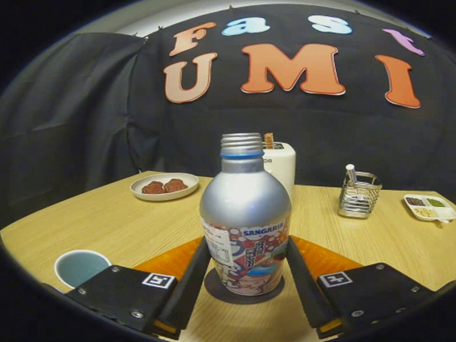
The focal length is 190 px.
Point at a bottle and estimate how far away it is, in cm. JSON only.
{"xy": [244, 203], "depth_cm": 10.5}
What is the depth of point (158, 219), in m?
0.373
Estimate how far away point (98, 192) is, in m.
0.501
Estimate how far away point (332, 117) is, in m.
0.576
